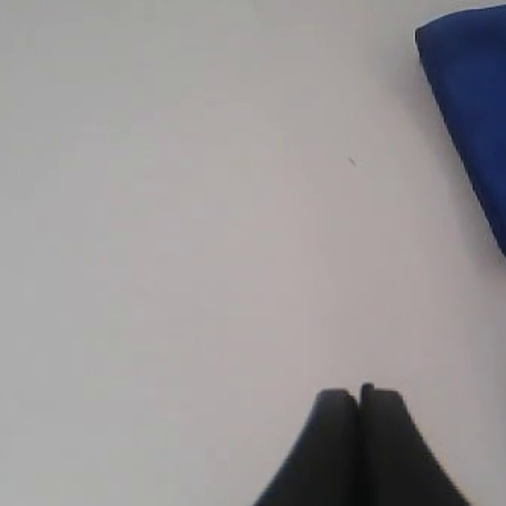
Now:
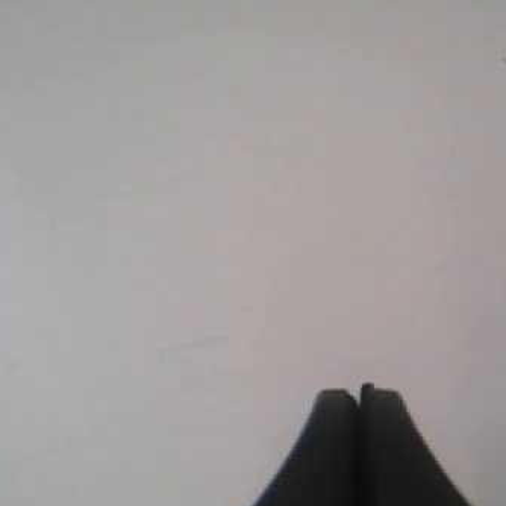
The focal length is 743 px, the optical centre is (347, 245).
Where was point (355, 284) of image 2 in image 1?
[239, 445]
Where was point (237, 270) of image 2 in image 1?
[134, 440]
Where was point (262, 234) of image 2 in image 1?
[152, 395]
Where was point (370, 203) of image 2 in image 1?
[245, 350]
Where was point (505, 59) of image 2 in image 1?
[354, 159]
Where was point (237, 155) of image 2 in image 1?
[116, 298]
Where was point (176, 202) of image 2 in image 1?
[66, 364]
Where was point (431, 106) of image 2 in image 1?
[291, 225]
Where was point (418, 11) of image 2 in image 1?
[271, 93]
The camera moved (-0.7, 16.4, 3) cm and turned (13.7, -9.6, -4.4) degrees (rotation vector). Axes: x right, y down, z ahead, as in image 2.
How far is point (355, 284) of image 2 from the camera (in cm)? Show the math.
Match in image 1: (239, 445)
Lens distortion: small
With the camera's turn undone = (239, 445) rotated by (-13.7, 9.6, 4.4) degrees = (337, 644)
Shift in y = 644 - 284 = 360 px
Pixels from centre = 644 - 245 = 399 px
Depth = (focal length · move down - pixels from centre · move ahead) / shift = (743 · 16.4 - 399 · 3) / 360 = (12185.2 - 1197) / 360 = 10988.2 / 360 = 30.5 cm
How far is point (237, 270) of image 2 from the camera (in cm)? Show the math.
Match in image 1: (134, 440)
Lens distortion: small
With the camera's turn undone = (134, 440) rotated by (-13.7, 9.6, 4.4) degrees = (229, 622)
Shift in y = 622 - 270 = 352 px
Pixels from centre = 622 - 245 = 377 px
Depth = (focal length · move down - pixels from centre · move ahead) / shift = (743 · 16.4 - 377 · 3) / 352 = (12185.2 - 1131) / 352 = 11054.2 / 352 = 31.4 cm
